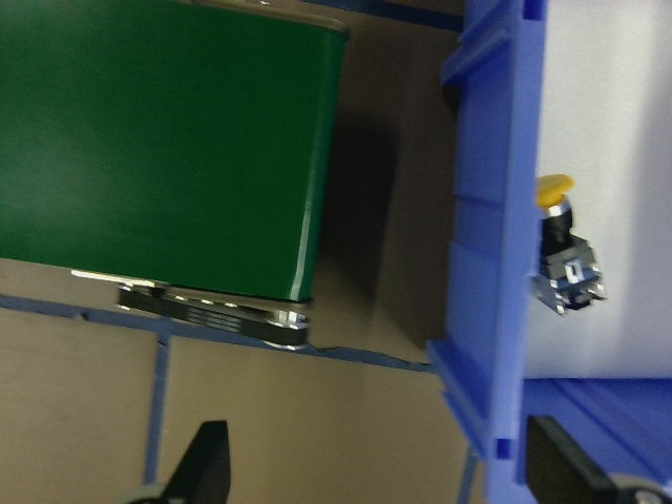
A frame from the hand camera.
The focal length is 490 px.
Q: Find the depth of the surface at <468, 138>.
(A) 187 millimeters (B) 303 millimeters
A: (B)
Q: The surface at <607, 321> is how far from the camera?
(A) 337 millimeters (B) 211 millimeters
A: (A)
Q: I'd like the distance from the camera to the surface at <380, 281>.
(A) 734 millimeters (B) 349 millimeters
A: (B)
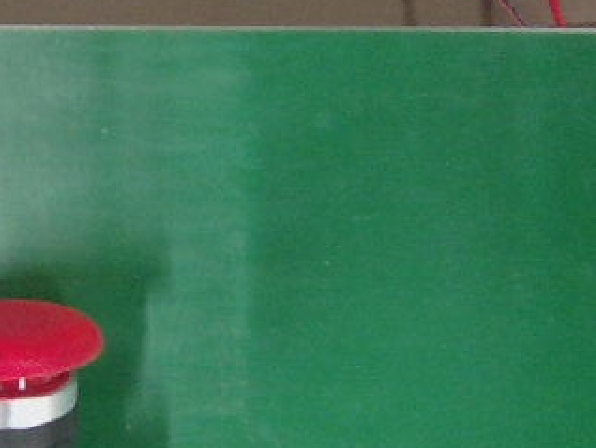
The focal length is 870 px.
Q: Find the depth of the surface at <456, 265>.
(A) 204 millimeters (B) 25 millimeters (C) 101 millimeters (D) 50 millimeters
A: (A)
Q: The surface at <407, 426> is how far from the camera?
(A) 209 millimeters (B) 98 millimeters (C) 46 millimeters
A: (A)
Q: I'd like the distance from the camera to the surface at <480, 107>.
(A) 101 millimeters (B) 198 millimeters
A: (B)
